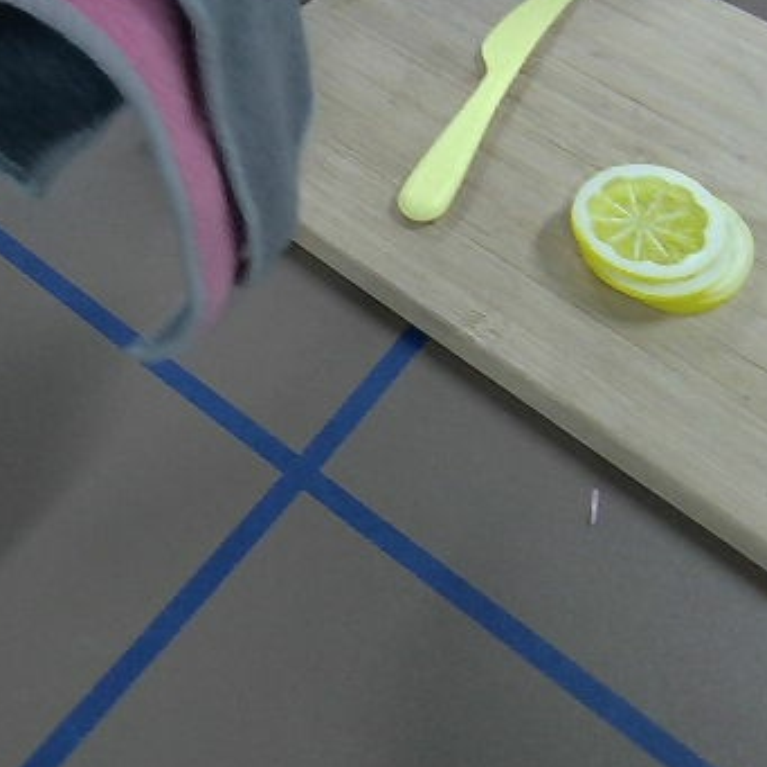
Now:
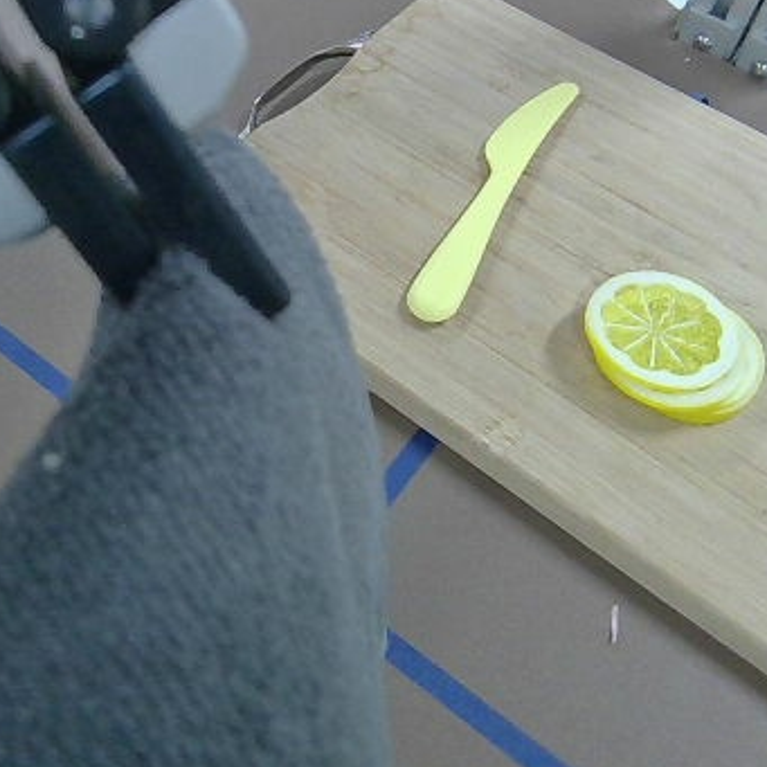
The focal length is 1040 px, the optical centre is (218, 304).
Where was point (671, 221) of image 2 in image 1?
[669, 115]
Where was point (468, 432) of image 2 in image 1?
[454, 326]
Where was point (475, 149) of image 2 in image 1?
[473, 49]
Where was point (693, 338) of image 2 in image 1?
[679, 229]
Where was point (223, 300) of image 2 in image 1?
moved
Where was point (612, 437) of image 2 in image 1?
[597, 328]
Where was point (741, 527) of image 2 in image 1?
[722, 412]
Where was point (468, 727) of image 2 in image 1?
[447, 604]
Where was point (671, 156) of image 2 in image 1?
[672, 49]
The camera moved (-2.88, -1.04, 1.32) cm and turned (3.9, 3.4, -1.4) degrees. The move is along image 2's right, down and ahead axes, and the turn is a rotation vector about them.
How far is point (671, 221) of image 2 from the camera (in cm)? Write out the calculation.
In image 1: (669, 115)
Lens distortion: small
Without the rotation = (669, 115) rotated by (-3.9, -3.4, 1.4) degrees = (597, 201)
Shift in x = 597 − 671 = -74 px
Pixels from centre = 597 − 218 = 379 px
Depth = (focal length × move right − pixels from centre × move ahead) / shift = (1040 × (-2.88) − 379 × 1.32) / (-74) = (-2995.2 − 500.28) / (-74) = -3495.48 / (-74) = 47.2 cm
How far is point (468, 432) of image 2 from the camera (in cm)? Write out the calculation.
In image 1: (454, 326)
Lens distortion: small
Without the rotation = (454, 326) rotated by (-3.9, -3.4, 1.4) degrees = (389, 401)
Shift in x = 389 − 468 = -79 px
Pixels from centre = 389 − 218 = 171 px
Depth = (focal length × move right − pixels from centre × move ahead) / shift = (1040 × (-2.88) − 171 × 1.32) / (-79) = (-2995.2 − 225.72) / (-79) = -3220.92 / (-79) = 40.8 cm
